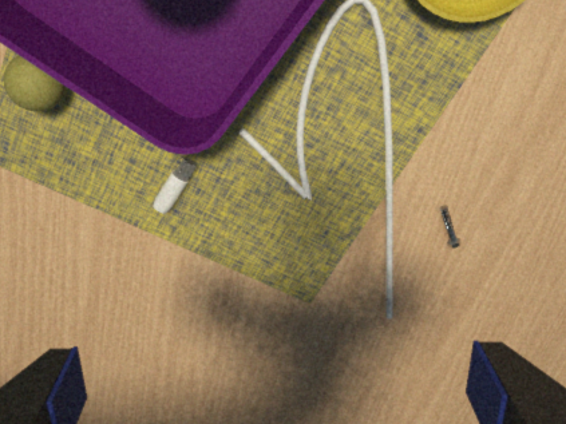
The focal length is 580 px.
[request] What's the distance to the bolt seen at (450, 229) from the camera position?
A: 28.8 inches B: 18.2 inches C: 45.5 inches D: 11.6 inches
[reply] B
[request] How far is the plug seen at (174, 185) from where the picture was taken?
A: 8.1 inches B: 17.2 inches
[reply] B
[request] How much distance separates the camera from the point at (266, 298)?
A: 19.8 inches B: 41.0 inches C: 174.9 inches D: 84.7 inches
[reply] A
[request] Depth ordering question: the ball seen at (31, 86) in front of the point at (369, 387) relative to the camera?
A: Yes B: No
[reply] A
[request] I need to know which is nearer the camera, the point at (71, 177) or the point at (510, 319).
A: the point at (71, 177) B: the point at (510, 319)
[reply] A
